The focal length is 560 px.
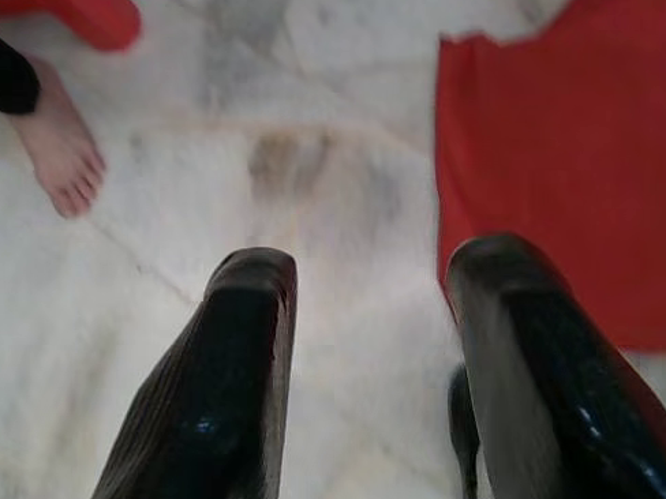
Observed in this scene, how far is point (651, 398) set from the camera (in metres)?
0.087

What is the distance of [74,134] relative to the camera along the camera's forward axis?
724 millimetres

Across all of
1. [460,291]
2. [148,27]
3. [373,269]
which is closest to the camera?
[460,291]

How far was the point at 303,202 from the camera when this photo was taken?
68.9 cm

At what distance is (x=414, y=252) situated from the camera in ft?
2.168

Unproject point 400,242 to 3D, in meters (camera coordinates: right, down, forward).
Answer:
(0.081, -0.009, 0.665)

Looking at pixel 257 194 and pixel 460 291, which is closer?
pixel 460 291

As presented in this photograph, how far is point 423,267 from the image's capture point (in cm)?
65.7

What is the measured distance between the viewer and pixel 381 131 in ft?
2.246

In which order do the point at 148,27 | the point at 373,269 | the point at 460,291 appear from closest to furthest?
the point at 460,291, the point at 373,269, the point at 148,27

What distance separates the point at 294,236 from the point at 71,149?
0.317 meters

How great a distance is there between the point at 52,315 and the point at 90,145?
0.230 m

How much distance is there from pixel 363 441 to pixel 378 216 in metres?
0.265

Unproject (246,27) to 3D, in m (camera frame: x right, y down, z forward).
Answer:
(-0.116, -0.297, 0.730)

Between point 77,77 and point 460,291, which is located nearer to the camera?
point 460,291

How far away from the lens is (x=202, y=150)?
2.356 feet

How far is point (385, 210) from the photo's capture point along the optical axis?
2.206 feet

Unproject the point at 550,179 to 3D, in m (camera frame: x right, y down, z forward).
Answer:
(0.194, -0.063, 0.489)

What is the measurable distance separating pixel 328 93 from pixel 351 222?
17.1cm

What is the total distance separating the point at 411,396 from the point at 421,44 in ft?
1.421

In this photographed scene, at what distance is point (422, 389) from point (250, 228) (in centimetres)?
28.5

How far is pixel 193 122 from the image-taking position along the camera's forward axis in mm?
726
